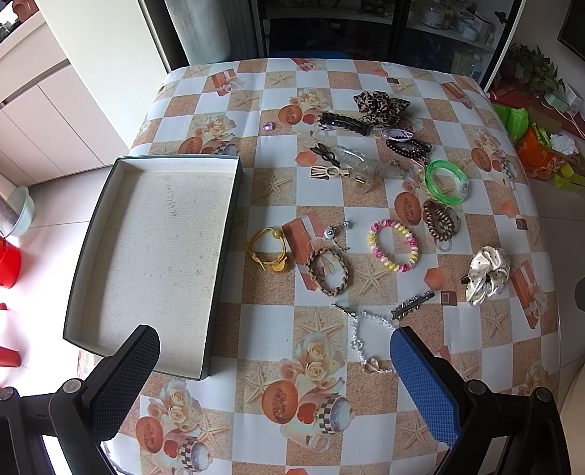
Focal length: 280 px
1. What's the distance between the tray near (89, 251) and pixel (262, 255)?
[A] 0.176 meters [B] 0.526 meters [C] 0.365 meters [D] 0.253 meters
[D] 0.253 meters
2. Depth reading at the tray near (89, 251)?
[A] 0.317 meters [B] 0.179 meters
[A] 0.317 meters
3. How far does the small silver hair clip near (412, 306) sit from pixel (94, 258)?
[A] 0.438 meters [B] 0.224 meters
[A] 0.438 meters
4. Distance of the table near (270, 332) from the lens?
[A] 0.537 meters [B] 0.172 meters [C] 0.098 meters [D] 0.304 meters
[D] 0.304 meters
